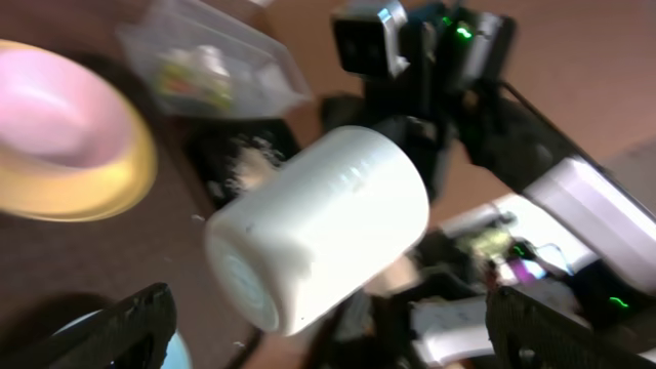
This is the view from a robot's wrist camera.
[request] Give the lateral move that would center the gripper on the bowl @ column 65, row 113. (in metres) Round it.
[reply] 0.27 m to the left
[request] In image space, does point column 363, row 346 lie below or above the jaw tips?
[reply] below
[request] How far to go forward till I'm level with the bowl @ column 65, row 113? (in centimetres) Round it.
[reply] 27 cm
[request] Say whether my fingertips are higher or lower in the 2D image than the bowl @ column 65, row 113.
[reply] lower
